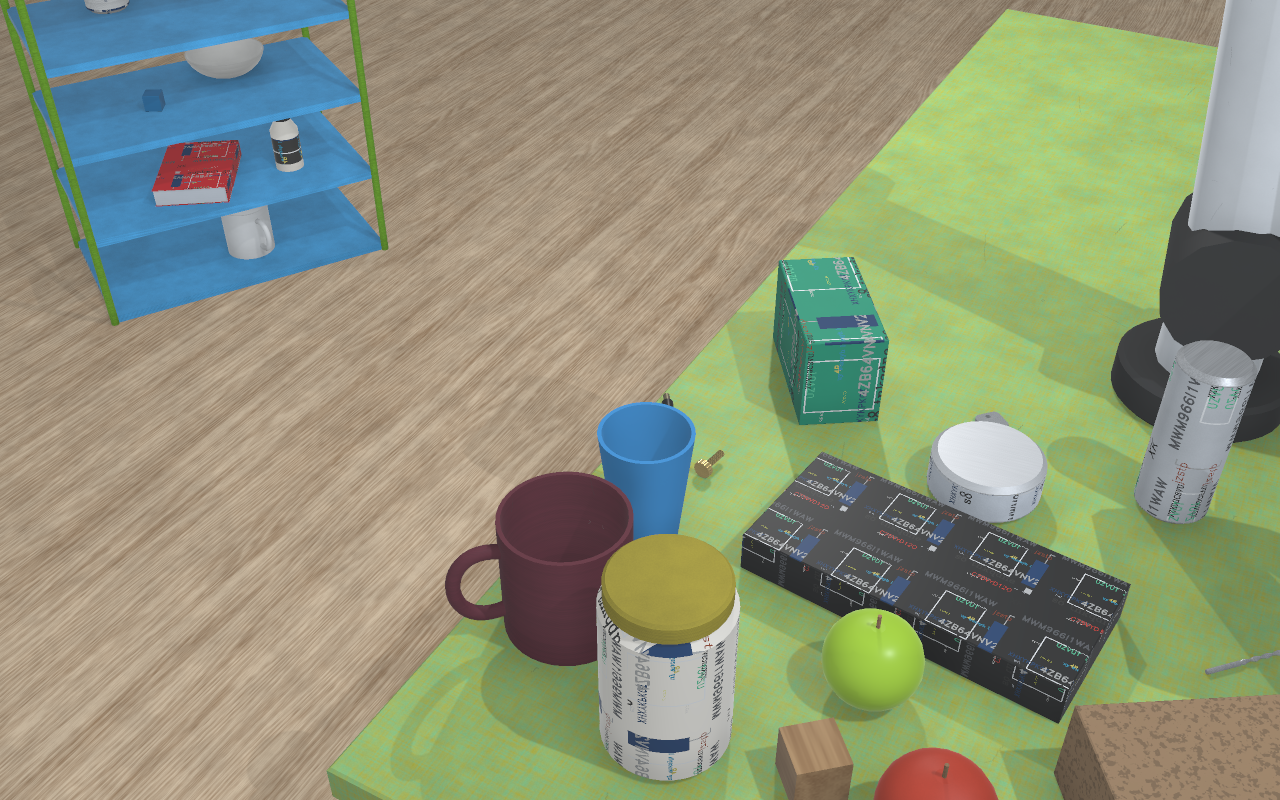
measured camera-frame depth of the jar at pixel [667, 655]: 27.6 inches
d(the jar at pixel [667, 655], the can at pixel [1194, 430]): 17.2 inches
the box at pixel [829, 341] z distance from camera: 39.3 inches
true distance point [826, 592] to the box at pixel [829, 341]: 8.5 inches
